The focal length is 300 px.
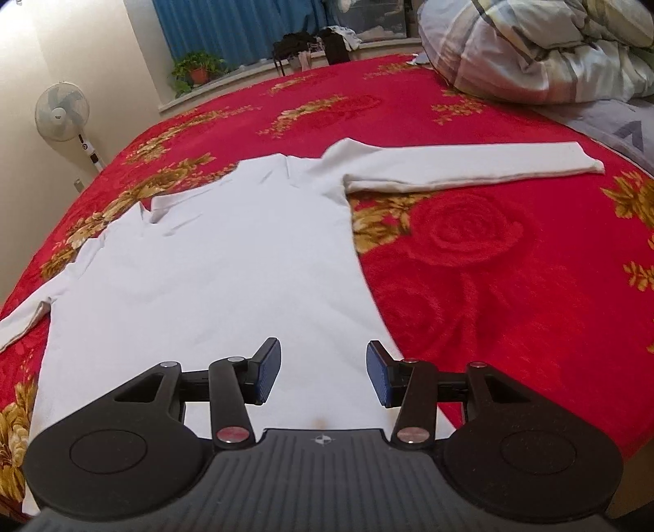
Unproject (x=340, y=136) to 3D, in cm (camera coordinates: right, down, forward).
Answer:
(3.4, -27.8, 57.5)

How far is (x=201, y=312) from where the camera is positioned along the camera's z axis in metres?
0.295

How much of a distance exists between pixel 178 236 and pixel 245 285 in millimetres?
173

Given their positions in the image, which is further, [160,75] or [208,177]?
[160,75]

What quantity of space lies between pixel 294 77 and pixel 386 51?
0.899 metres

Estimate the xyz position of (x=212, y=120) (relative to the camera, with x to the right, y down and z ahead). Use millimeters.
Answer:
(-408, -563, 976)

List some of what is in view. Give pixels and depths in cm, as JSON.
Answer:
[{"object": "red bed", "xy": [511, 287], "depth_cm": 24.4}]

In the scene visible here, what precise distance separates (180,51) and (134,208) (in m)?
2.407

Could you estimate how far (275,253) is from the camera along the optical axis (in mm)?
331

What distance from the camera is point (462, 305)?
9.67 inches

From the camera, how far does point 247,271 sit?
320 millimetres

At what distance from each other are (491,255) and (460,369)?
0.130 metres

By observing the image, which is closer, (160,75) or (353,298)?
(353,298)

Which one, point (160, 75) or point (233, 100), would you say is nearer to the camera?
point (233, 100)

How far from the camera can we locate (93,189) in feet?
2.810

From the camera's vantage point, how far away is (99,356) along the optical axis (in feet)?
0.908

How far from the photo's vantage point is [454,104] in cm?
63.5

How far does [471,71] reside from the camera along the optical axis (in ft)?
1.887
